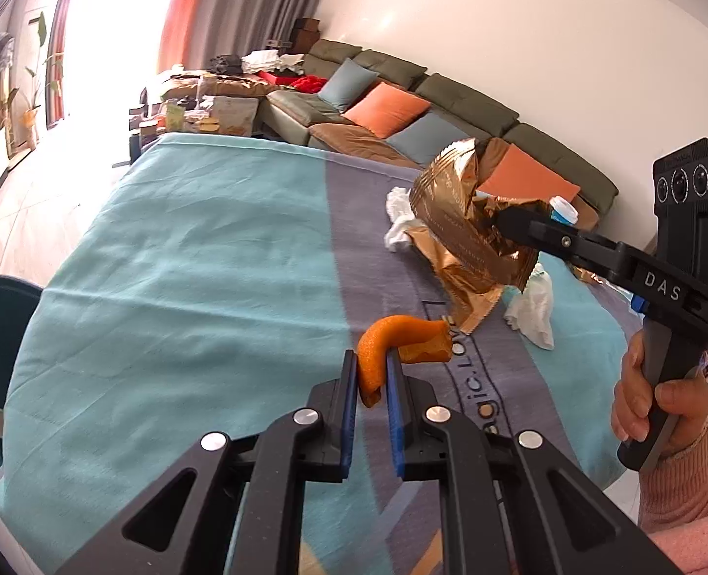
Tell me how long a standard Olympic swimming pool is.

An Olympic swimming pool is 50 metres long.

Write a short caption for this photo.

Two black grippers hold items above a cloth-covered table in a living room.

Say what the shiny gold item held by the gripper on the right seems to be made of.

It seems to be made of crinkled foil or metallic plastic film.

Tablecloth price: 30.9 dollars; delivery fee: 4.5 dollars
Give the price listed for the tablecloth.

30.9 dollars

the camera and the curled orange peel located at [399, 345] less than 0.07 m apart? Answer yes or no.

no

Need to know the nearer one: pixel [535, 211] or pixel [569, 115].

pixel [535, 211]

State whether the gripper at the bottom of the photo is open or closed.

Nearly closed, gripping something

